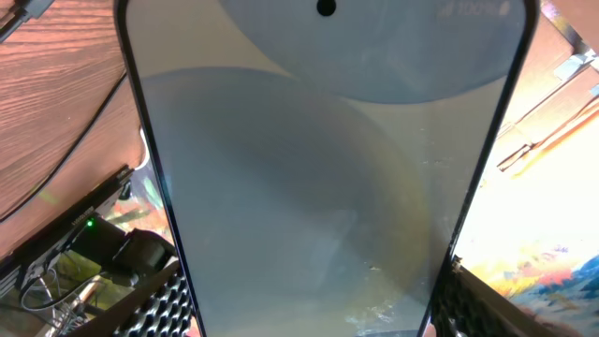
Query: whether the spot at pixel 575,250 is farther from the viewer than the spot at pixel 373,212
Result: yes
Query: whether the spot at pixel 299,80 is farther from the viewer than the spot at pixel 40,56
Result: no
Query: What distance is the spot at pixel 318,170 from the camera at? [cm]
Result: 7.0
Query: Please report the distance between the lens and the spot at pixel 258,103. [cm]
Result: 6.3
Query: Work out how far the spot at pixel 427,154 is from the camera's viewpoint. [cm]
Result: 6.7
